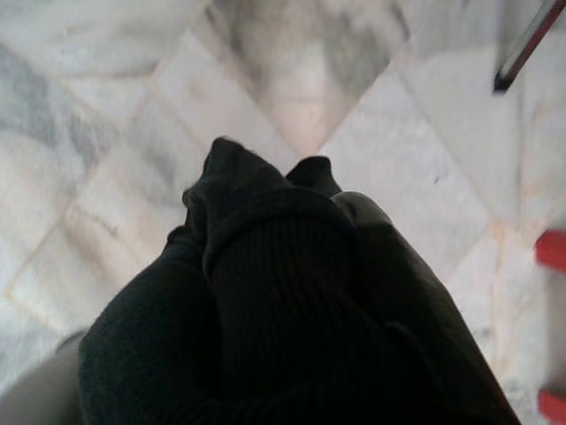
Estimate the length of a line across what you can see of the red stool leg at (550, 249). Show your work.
True span ~ 6.5 cm
Edges: (550, 229), (550, 266)
Apparent span = 266 - 229 = 37 px
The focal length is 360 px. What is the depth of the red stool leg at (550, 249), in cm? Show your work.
Distance = focal length * true span / apparent span = 360 * 6.5 / 37 = 63.2 cm
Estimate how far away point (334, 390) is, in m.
0.062
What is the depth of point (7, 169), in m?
0.591
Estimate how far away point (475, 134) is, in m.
0.604
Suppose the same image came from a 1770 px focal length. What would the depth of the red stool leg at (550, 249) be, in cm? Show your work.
Distance = focal length * true span / apparent span = 1770 * 6.5 / 37 = 310.9 cm
